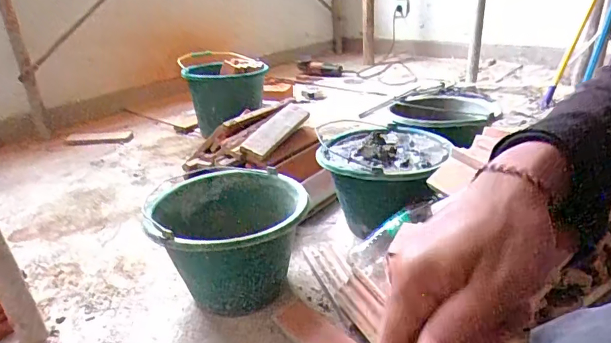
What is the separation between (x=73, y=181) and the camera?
1326 millimetres

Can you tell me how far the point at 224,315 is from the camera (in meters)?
0.795

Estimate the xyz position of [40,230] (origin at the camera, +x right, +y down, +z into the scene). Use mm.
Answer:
(-621, 138, 1093)

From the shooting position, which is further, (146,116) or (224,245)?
(146,116)

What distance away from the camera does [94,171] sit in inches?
54.88

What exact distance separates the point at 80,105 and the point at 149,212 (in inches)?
45.50

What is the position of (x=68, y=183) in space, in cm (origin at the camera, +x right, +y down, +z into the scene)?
(-66.8, 3.5, 131.1)

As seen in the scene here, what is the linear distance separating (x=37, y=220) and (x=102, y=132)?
679mm

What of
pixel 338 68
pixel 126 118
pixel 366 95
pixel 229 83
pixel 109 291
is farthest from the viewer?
pixel 338 68

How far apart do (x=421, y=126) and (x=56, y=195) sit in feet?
3.156

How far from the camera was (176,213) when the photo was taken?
85.5 cm

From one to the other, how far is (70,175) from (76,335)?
2.367 feet

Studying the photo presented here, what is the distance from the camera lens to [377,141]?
0.990 meters

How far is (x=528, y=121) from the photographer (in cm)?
166.5

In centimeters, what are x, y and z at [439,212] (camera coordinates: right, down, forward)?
(20.9, 6.3, 72.7)

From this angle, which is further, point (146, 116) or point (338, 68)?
point (338, 68)

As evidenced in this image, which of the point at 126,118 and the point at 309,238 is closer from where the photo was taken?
the point at 309,238

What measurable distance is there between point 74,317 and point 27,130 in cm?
115.0

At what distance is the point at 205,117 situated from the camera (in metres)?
1.640

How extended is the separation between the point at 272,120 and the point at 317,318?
0.569m

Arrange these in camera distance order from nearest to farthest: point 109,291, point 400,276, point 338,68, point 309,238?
1. point 400,276
2. point 109,291
3. point 309,238
4. point 338,68

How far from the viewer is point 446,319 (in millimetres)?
227

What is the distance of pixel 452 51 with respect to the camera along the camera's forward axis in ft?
8.397
